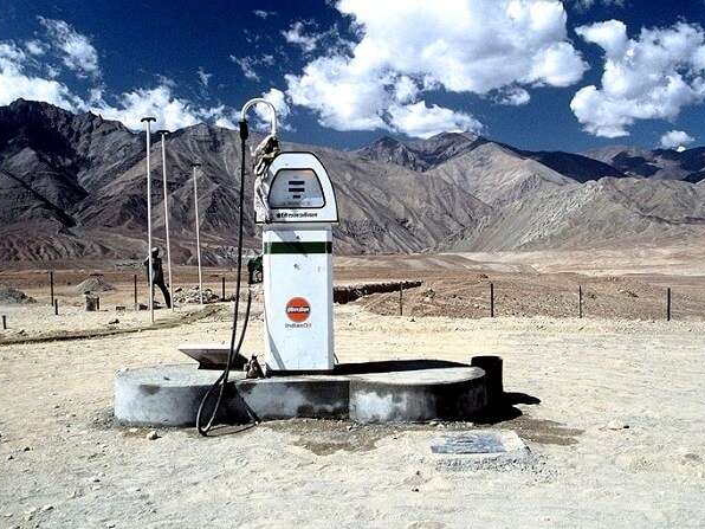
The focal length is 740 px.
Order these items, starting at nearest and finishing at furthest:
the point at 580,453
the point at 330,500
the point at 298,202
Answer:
the point at 330,500
the point at 580,453
the point at 298,202

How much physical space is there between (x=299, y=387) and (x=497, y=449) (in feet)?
7.40

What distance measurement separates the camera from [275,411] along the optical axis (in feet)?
25.7

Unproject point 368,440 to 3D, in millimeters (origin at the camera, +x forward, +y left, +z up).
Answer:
(7146, -154, -1709)

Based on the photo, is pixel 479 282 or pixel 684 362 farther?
pixel 479 282

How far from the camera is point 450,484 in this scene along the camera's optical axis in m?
5.87

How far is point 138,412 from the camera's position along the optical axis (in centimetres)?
781

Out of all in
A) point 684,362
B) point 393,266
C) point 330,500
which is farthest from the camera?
point 393,266

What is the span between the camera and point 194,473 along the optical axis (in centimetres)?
625

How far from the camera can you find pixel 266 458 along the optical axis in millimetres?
6601

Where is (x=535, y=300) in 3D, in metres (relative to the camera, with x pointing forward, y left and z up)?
(24.88, -6.16, -1.20)

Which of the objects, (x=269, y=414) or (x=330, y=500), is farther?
(x=269, y=414)

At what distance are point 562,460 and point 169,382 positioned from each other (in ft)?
13.4

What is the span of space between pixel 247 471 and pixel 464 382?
2623 mm

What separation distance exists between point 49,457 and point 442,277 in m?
42.0

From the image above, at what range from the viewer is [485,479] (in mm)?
5995

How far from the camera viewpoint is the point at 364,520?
518 centimetres

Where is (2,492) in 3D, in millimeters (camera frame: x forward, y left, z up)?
(5799, 2759, -1802)

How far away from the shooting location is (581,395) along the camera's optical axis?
370 inches

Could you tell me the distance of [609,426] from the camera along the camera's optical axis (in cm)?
762

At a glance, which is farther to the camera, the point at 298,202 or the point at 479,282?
the point at 479,282

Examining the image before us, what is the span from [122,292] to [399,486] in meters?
33.2

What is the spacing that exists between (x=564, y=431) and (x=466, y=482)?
6.76 ft
